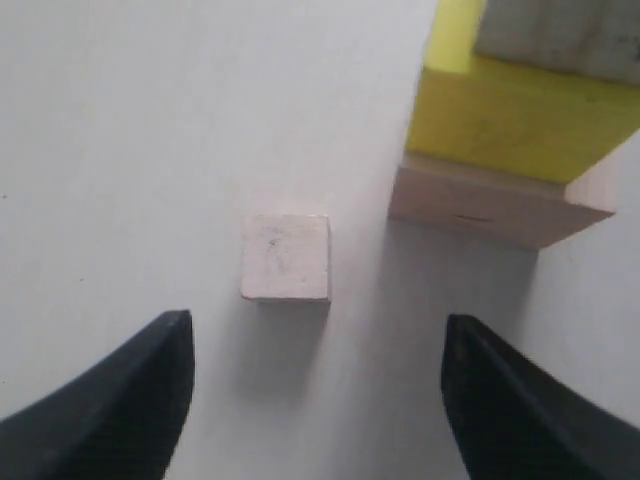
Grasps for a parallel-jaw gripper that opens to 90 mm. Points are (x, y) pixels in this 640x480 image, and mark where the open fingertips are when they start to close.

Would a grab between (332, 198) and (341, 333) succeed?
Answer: No

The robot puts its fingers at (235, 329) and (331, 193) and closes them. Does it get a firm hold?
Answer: No

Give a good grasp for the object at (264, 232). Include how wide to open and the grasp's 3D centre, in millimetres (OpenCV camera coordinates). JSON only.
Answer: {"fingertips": [[285, 203], [295, 333]], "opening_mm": 68, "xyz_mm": [-14, 25, 255]}

